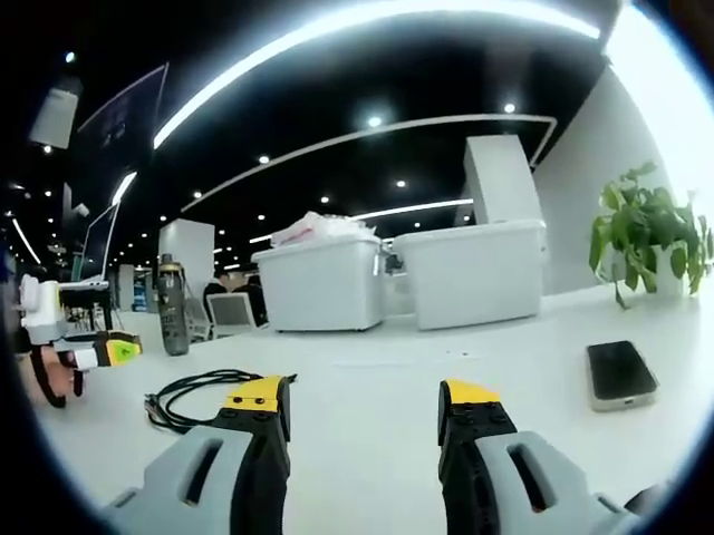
Q: I'm trying to figure out if the bottle located at (171, 303) or the tabletop located at (368, 424) is closer to the camera. Which?
A: The tabletop.
Q: Let me know the depth of point (499, 118).
A: 2.08 m.
Q: What's the range from the camera to point (204, 265)?
A: 4.15 m.
Q: If you measured from the camera, how much farther would point (398, 216) be than point (386, 168)?
A: 1.48 m.
Q: Let me know the depth of point (359, 372).
A: 0.33 m.
Q: Is the gap between the camera and point (421, 458) smaller than 0.2 m? Reply YES or NO.
A: YES.
Q: Kindly provide the distance between the tabletop located at (368, 424) and point (547, 175).
A: 4.33 m.
Q: What's the range from the camera to point (547, 175)?
A: 2.87 m.
